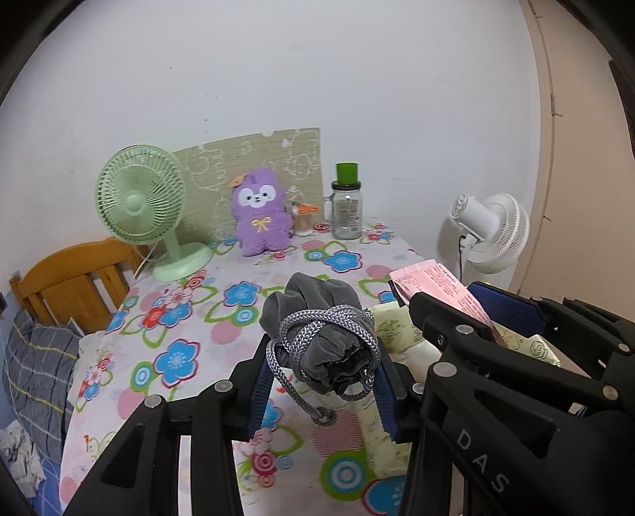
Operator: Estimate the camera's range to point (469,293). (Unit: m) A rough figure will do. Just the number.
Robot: 0.13
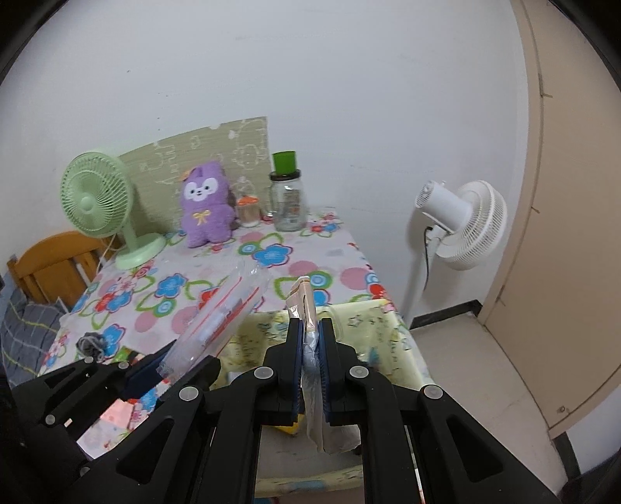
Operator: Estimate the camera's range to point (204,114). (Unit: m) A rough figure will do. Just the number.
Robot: 0.49
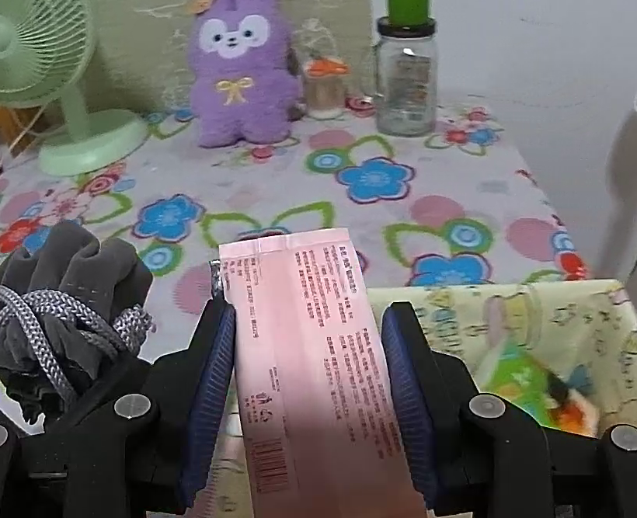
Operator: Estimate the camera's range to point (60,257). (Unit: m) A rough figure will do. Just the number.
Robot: 0.13
